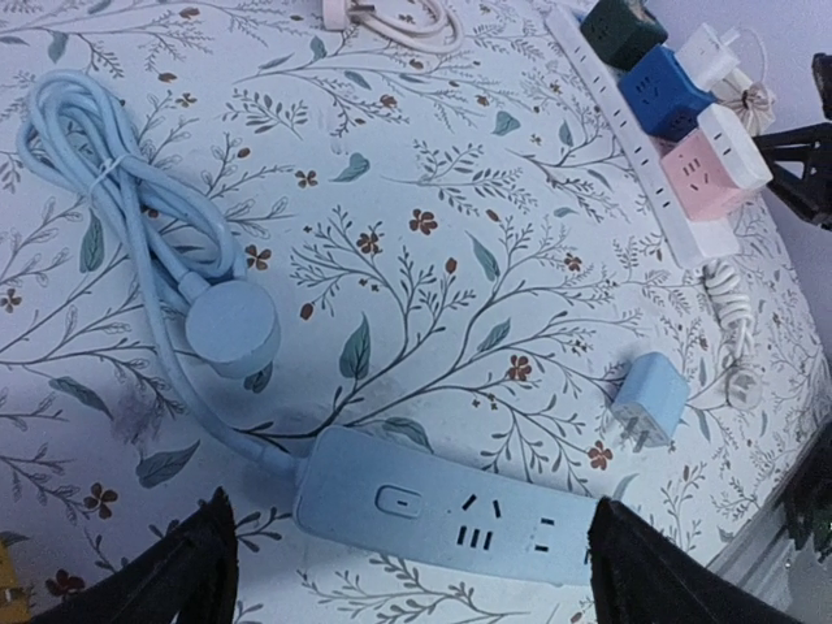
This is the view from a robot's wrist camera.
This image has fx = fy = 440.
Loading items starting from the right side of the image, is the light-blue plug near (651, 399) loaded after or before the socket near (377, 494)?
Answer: before
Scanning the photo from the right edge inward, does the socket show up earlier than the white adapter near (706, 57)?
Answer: no
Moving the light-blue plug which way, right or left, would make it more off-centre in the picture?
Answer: right
